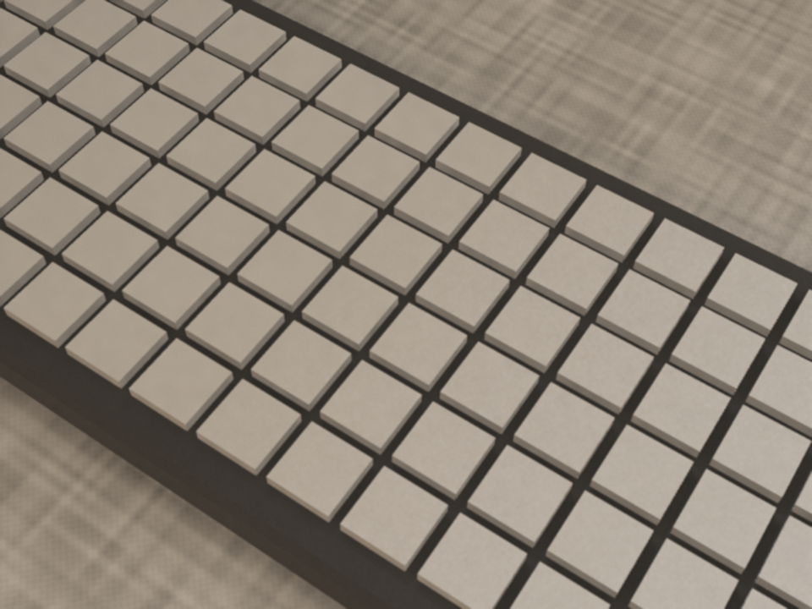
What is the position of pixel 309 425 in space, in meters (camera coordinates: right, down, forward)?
(-0.021, 0.026, 0.248)

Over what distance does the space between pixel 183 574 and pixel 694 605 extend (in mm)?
106

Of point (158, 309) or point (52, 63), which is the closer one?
point (158, 309)

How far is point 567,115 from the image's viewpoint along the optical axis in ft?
1.068

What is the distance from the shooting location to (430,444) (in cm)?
24.6

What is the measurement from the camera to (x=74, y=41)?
1.041 feet

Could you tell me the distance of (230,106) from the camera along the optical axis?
0.301 metres

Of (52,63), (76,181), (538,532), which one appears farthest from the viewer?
(52,63)

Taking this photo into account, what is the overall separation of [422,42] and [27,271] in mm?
138

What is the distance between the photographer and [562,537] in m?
0.234

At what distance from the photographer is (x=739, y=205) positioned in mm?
308

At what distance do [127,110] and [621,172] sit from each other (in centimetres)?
13.3

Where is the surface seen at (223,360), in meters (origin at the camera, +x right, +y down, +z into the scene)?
(-0.041, 0.013, 0.260)

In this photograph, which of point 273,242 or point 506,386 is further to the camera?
point 273,242

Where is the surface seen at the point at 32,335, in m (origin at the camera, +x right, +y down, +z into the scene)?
(-0.086, 0.007, 0.263)

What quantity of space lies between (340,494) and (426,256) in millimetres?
65

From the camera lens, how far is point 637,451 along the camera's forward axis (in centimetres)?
24.6

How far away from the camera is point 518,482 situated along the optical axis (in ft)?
0.791

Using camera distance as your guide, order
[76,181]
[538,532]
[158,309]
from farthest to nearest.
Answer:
1. [76,181]
2. [158,309]
3. [538,532]

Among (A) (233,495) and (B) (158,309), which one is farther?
(B) (158,309)

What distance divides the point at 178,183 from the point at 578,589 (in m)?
0.139

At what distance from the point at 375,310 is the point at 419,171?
0.154 feet

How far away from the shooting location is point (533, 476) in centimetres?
24.2
